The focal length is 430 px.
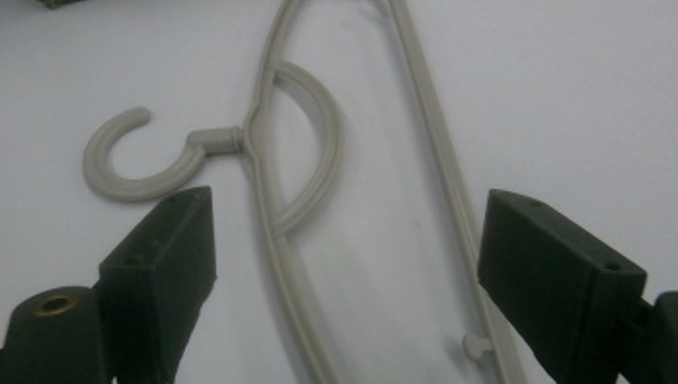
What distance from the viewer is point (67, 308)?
0.210 ft

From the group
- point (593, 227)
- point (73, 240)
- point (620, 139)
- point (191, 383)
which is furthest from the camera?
point (620, 139)

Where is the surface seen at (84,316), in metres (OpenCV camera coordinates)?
(-0.039, 0.019, 0.062)

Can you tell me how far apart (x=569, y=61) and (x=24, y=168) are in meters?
0.328

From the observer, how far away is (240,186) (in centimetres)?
21.1

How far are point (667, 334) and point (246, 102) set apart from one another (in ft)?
0.714

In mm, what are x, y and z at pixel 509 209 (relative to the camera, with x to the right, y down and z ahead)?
(36, 4, 94)

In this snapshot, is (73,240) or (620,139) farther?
(620,139)

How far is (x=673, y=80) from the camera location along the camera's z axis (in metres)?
0.275

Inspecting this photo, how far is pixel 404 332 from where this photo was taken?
176mm

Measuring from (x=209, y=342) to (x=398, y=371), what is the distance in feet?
0.248

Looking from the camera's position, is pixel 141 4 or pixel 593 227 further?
pixel 141 4

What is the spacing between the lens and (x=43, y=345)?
2.20 inches

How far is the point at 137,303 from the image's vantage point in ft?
0.223

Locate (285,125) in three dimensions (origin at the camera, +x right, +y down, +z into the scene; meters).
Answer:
(-0.030, -0.037, 0.234)

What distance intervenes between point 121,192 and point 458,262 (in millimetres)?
162

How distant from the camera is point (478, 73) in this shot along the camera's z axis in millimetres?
269

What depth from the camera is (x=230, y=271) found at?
0.185m

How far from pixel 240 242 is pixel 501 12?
9.77 inches

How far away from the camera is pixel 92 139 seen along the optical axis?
217 mm

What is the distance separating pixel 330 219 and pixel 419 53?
132 millimetres

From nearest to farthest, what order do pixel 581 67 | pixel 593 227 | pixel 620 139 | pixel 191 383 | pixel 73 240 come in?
1. pixel 191 383
2. pixel 73 240
3. pixel 593 227
4. pixel 620 139
5. pixel 581 67

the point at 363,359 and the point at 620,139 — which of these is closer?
the point at 363,359
